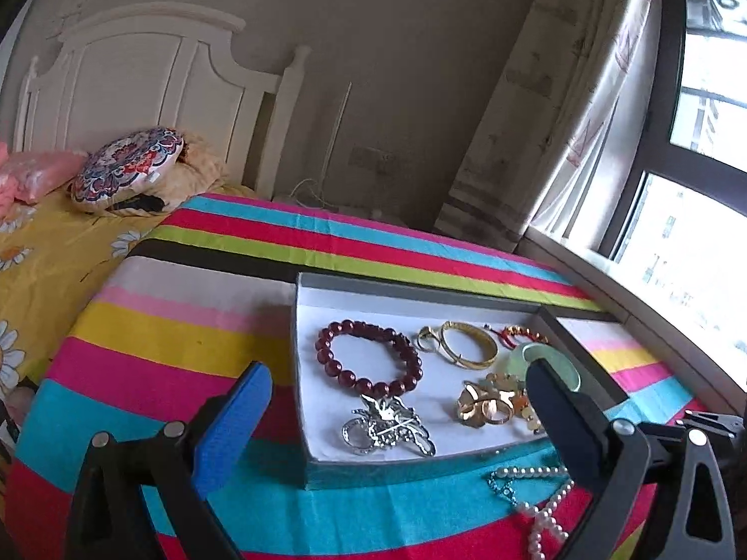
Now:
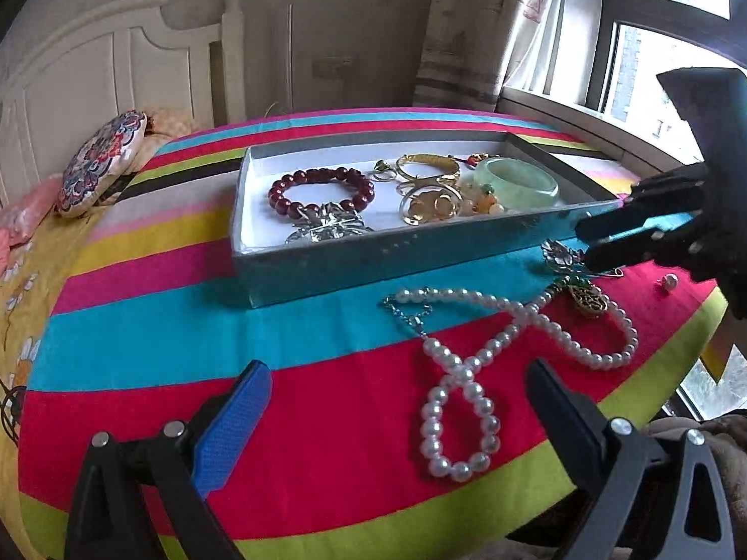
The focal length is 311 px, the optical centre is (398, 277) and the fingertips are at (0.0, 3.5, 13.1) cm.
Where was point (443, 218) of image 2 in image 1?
[486, 422]
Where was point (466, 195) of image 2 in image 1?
[503, 386]
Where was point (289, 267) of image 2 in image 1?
[354, 472]
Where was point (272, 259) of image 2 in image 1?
[347, 465]
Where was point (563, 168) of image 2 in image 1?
[583, 356]
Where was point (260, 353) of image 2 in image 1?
[315, 537]
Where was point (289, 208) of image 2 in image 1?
[340, 374]
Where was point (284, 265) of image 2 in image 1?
[351, 471]
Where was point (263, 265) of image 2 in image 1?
[332, 469]
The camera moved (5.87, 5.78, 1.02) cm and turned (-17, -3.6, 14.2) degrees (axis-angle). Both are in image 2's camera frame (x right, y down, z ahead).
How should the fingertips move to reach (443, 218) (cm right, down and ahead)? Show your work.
In image 1: (486, 422)
Lens distortion: too large to triangulate
Depth ≈ 20.4 cm
Right of the camera = (x - centre x) × depth / focal length = (443 - 398) × 20.4 / 311 = 3.0 cm
Down from the camera = (y - centre y) × depth / focal length = (218 - 277) × 20.4 / 311 = -3.9 cm
Offset = (right, down, depth) - fingertips = (3.0, -3.9, 20.4) - (0.0, 3.5, 13.1) = (3.0, -7.4, 7.3) cm
Between the fingers? no
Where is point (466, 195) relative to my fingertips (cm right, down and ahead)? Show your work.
In image 1: (503, 386)
Lens distortion: too large to triangulate
Depth ≈ 23.1 cm
Right of the camera ≈ 5.3 cm
Down from the camera ≈ -6.4 cm
Offset = (right, down, depth) - fingertips = (5.3, -6.4, 23.1) - (0.0, 3.5, 13.1) = (5.3, -9.9, 10.0) cm
Between the fingers? no
